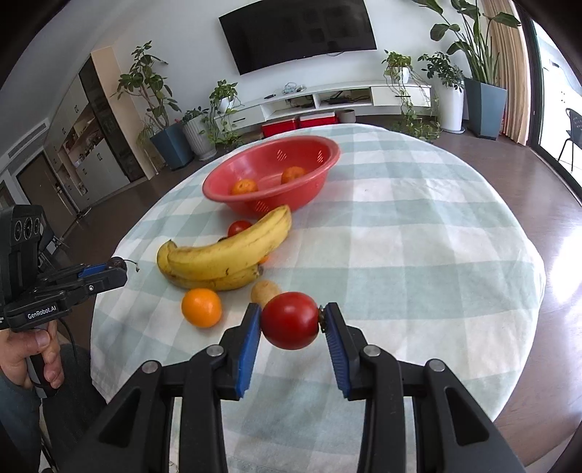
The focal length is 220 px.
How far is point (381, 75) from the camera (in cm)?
145.2
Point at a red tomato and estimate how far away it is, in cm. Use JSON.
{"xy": [290, 320], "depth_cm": 10.4}
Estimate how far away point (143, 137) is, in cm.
207.9
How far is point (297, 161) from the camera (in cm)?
34.3
